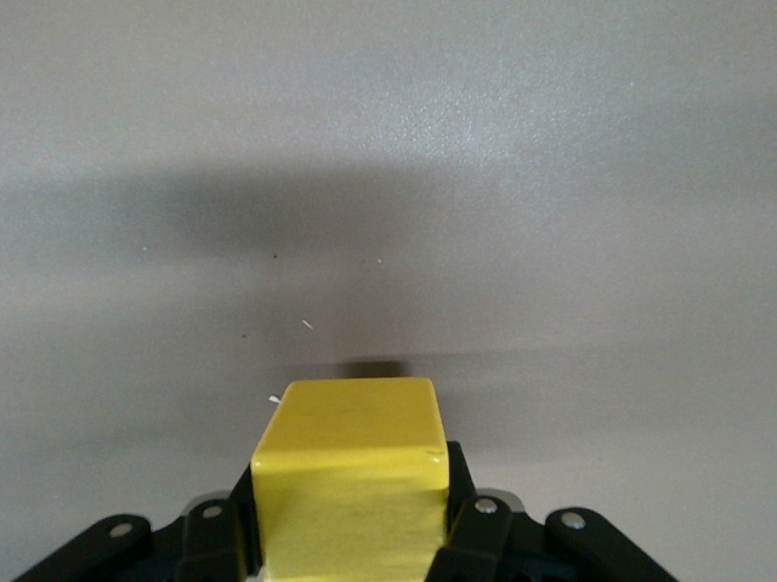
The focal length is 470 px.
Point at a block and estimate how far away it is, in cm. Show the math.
Pixel: (349, 461)
Opposite edges: (254, 480), (447, 480)
Size in pixels = 447 − 254 = 193 px
Physical size ≈ 4.8 cm
Distance = focal length × physical size / size in pixels = 470 × 4.8 / 193 = 11.7 cm
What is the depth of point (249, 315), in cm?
17.8
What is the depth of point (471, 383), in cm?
18.7
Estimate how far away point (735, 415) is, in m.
0.194
